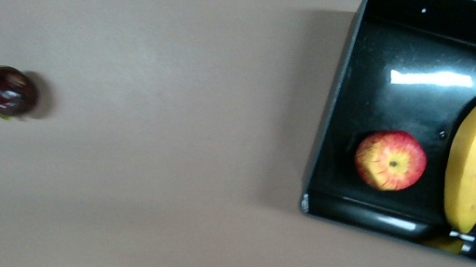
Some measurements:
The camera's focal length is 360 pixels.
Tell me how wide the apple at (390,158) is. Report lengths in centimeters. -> Roughly 7.5 cm.
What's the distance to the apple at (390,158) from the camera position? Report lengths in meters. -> Close to 0.394 m.
